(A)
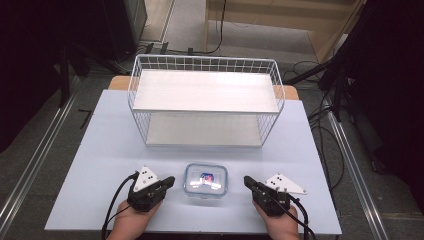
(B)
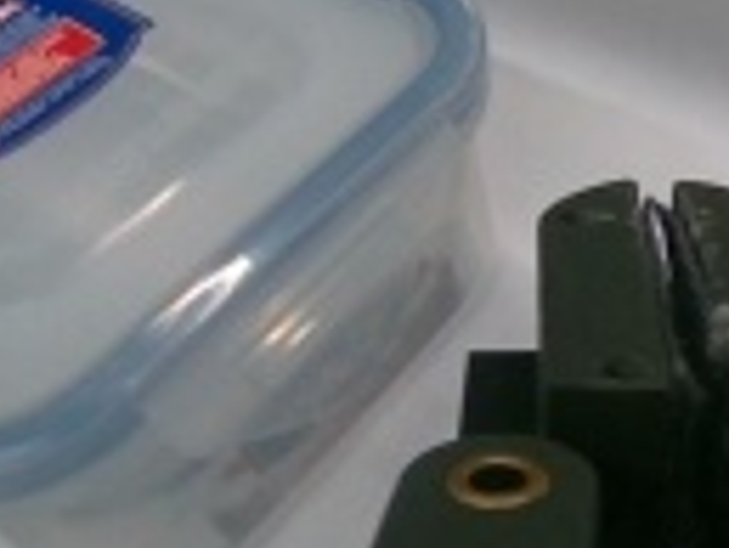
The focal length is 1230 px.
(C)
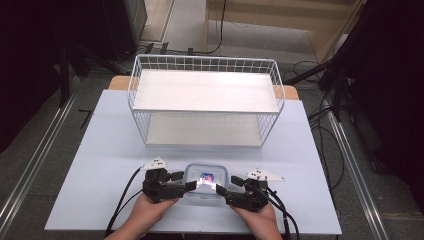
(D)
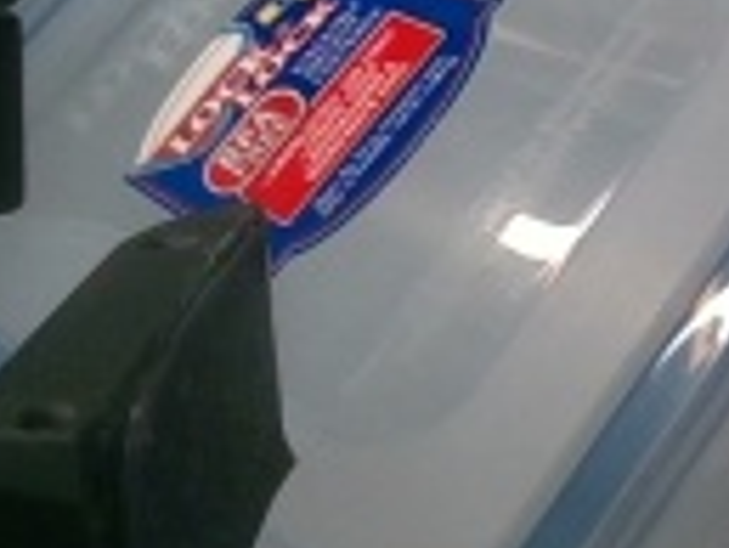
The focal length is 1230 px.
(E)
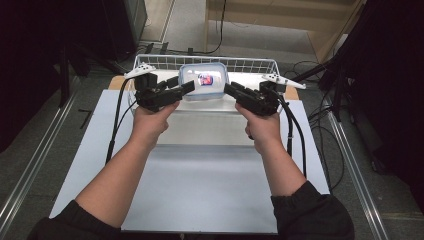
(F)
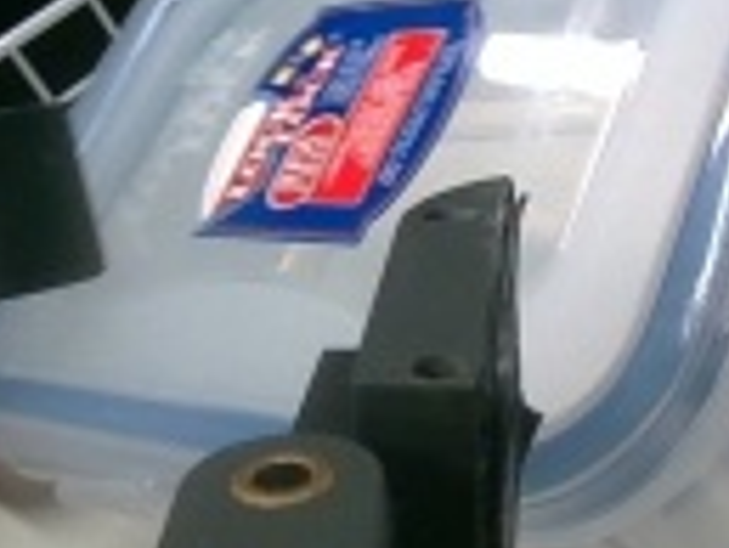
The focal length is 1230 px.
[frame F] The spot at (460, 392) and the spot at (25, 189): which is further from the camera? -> spot at (25, 189)
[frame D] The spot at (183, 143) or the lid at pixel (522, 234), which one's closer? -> lid at pixel (522, 234)
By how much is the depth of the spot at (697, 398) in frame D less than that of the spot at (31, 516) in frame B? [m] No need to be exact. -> 0.05
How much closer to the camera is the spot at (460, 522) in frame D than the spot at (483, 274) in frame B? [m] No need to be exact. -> 0.10
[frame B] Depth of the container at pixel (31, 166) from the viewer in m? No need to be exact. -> 0.16
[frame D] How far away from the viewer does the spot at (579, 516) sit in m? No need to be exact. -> 0.09
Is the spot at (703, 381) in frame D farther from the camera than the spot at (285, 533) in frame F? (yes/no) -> yes
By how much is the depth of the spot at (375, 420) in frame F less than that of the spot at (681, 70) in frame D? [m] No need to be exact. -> 0.03
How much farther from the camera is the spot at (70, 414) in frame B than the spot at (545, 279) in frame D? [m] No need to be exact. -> 0.03
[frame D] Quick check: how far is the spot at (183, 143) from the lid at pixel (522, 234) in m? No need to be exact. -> 0.05
